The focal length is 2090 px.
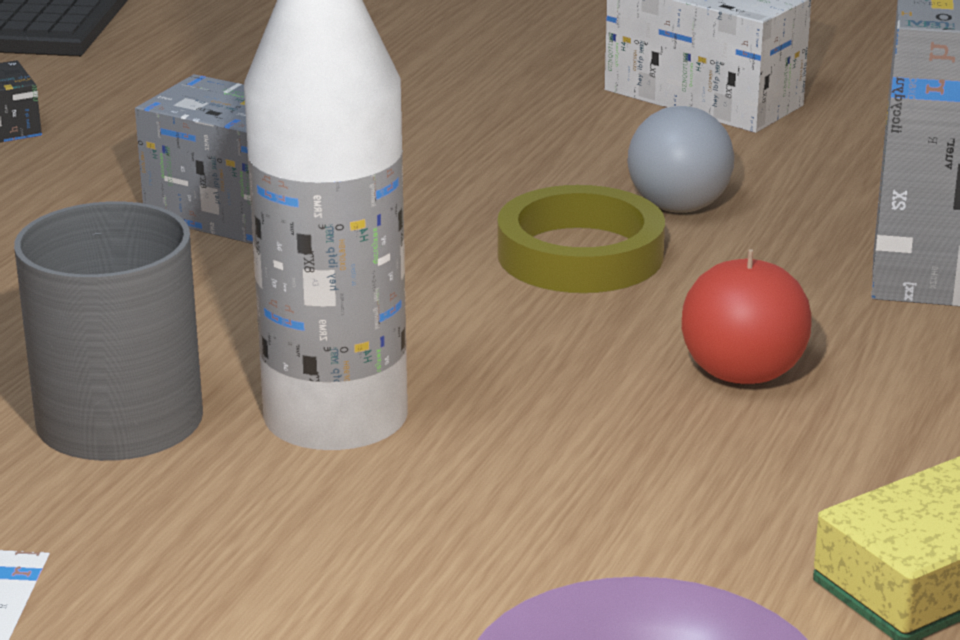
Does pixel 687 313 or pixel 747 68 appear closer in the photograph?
pixel 687 313

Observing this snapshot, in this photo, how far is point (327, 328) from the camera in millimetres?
1036

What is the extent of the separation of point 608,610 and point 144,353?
27.5 cm

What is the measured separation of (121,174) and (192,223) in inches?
4.05

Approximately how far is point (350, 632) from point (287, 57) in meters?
0.270

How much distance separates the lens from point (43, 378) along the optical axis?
3.451 feet

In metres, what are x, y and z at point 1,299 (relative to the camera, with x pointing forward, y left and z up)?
(1.217, 0.279, 0.012)

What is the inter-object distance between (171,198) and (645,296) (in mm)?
304

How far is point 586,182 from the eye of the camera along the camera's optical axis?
1.361 m

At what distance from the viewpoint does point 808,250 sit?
1272mm

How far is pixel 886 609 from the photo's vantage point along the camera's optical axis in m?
0.924

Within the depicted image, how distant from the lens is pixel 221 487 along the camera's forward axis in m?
1.038

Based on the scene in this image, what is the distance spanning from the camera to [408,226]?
130.3 cm

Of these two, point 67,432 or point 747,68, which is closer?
point 67,432

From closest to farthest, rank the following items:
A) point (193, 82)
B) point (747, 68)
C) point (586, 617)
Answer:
1. point (586, 617)
2. point (193, 82)
3. point (747, 68)

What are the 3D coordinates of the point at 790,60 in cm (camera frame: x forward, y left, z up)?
(144.0, -21.4, 17.9)

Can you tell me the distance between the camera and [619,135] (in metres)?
1.429
